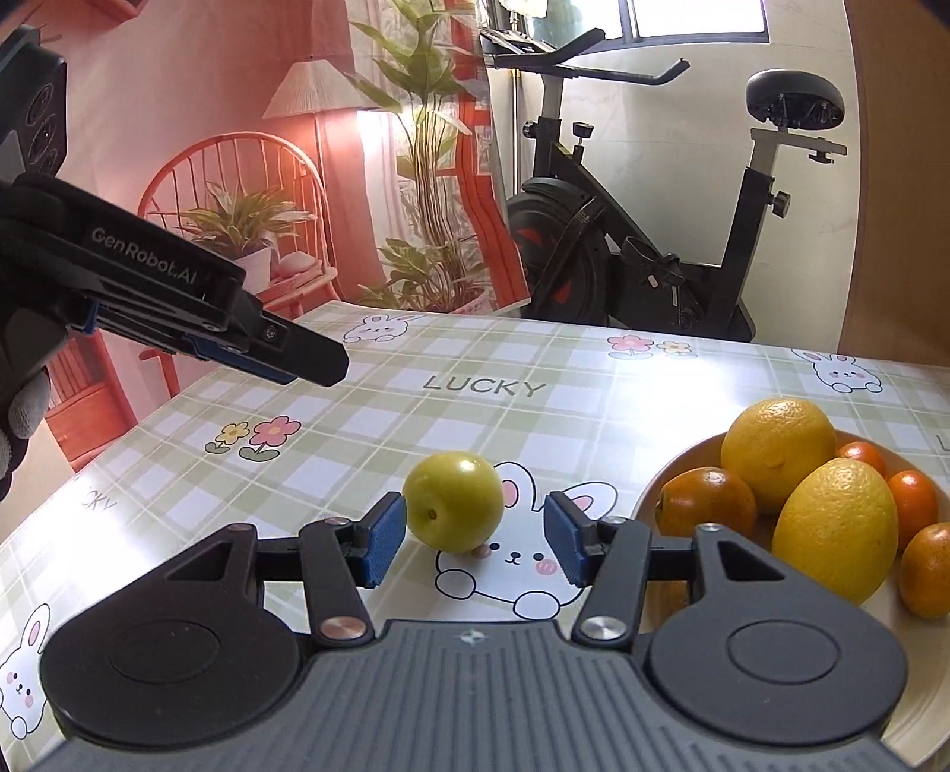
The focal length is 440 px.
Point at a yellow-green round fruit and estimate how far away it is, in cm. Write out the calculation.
Pixel: (455, 502)
Edges: (445, 451), (462, 553)
Span in the image = √((462 - 445)² + (553 - 451)²) = 103 px
True span ≈ 4.5 cm
Distance from the camera = focal length × true span / span in the image = 440 × 4.5 / 103 = 19.2 cm
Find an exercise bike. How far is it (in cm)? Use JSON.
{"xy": [640, 249], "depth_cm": 77.1}
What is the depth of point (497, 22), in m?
1.20
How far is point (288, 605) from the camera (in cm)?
17.5
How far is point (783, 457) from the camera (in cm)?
15.0
